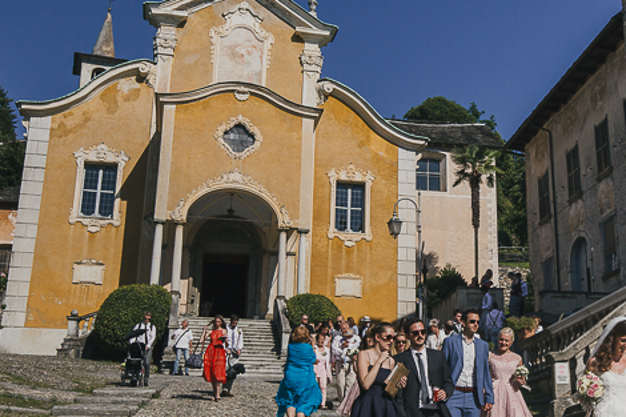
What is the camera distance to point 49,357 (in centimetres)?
2569

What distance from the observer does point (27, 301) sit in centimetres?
2833

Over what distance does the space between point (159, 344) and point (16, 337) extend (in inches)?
205

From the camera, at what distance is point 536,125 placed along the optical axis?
30493mm

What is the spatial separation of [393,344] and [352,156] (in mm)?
22249

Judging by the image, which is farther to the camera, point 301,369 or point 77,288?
point 77,288

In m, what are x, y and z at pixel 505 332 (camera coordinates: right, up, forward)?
(2.13, -1.38, 9.61)

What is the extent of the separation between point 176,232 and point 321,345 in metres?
10.6

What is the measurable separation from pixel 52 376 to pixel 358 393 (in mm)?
13440

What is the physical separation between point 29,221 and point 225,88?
7.29m

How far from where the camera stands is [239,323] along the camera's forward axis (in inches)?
1006

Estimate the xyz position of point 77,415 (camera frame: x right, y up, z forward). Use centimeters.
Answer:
(-341, -304, 1378)

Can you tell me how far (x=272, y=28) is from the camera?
31.7m

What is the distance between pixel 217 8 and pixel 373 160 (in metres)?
7.64

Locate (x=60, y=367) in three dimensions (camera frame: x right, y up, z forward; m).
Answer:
(-5.90, -3.75, 22.18)

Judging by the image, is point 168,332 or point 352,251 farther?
point 352,251

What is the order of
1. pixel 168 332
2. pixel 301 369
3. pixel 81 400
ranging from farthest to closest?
pixel 168 332 → pixel 81 400 → pixel 301 369

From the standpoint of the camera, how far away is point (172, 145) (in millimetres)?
28518

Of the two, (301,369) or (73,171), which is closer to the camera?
(301,369)

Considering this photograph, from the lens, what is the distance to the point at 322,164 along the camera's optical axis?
30.4m

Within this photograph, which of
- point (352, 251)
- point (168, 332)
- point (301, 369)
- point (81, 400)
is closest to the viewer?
point (301, 369)

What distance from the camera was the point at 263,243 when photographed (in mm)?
30130

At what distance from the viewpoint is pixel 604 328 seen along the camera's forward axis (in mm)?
12166
